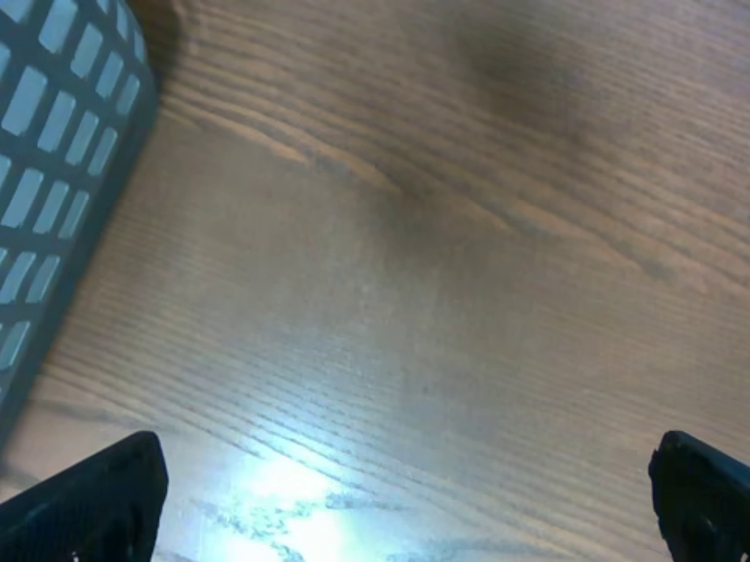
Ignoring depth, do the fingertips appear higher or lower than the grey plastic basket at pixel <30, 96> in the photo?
lower
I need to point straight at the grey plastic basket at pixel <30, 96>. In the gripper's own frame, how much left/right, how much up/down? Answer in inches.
left: 6 in, up: 2 in
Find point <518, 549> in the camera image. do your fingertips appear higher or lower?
higher
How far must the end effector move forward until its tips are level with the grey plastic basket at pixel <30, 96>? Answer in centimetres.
14 cm
